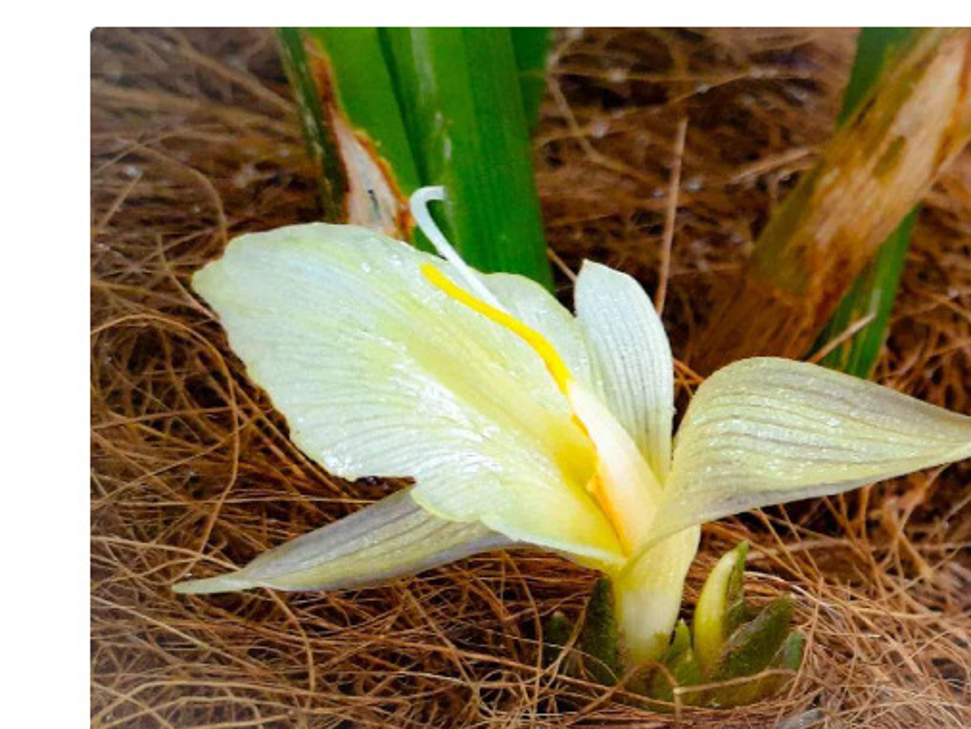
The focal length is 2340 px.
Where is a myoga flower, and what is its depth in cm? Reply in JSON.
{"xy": [534, 419], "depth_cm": 16.9}
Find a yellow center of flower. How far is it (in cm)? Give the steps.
Location: (595, 423)
Edges: (430, 265), (649, 522)
Span in the image = sqrt((649 - 430)**2 + (522 - 265)**2) = 338 px
True span ~ 2.4 cm
Distance from the camera = focal length * true span / span in the image = 2340 * 2.4 / 338 = 16.6 cm
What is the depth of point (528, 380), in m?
0.17
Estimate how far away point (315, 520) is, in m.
0.17
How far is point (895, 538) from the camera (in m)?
0.18
